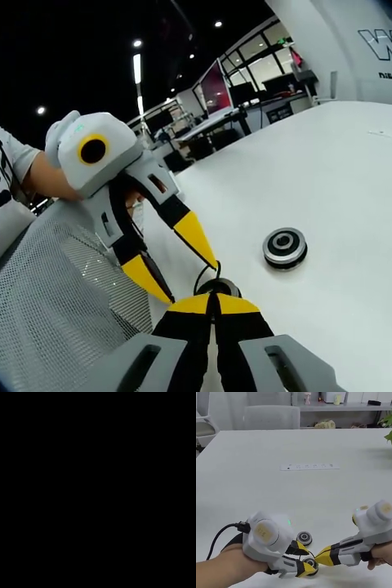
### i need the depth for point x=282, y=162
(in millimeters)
The depth is 319 mm.

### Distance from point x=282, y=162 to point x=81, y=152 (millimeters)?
Just about 340 mm.

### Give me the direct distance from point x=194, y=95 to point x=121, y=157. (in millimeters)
Approximately 5672 mm.

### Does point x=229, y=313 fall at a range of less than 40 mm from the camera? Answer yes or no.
no

